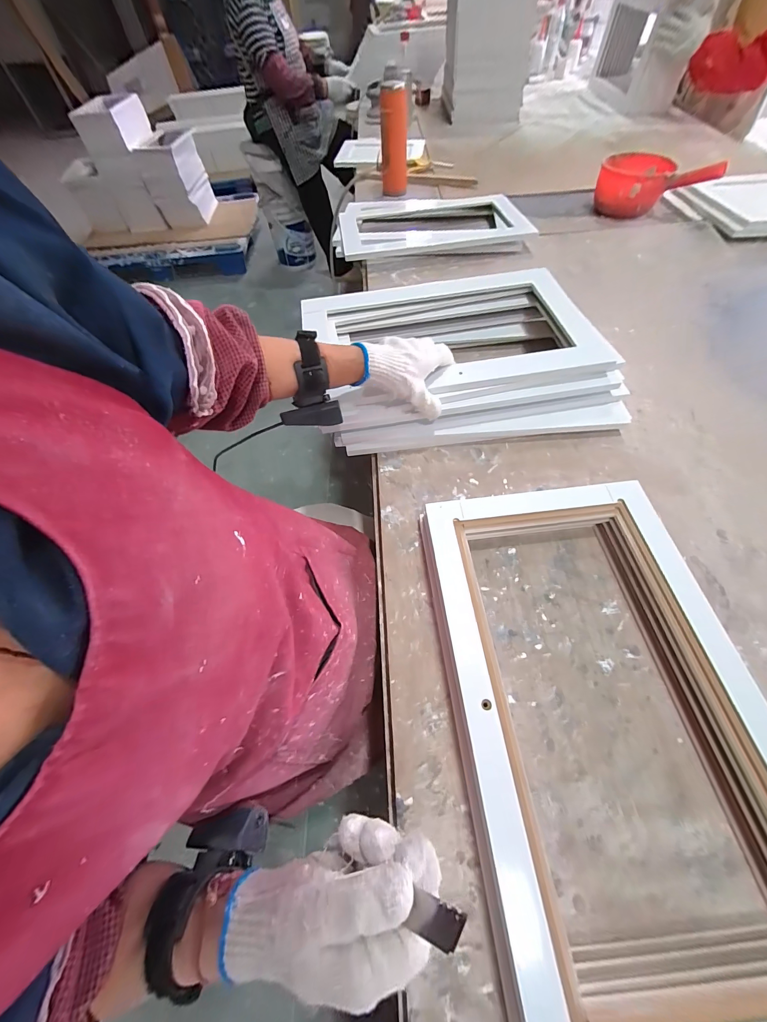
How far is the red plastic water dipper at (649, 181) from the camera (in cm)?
86.4
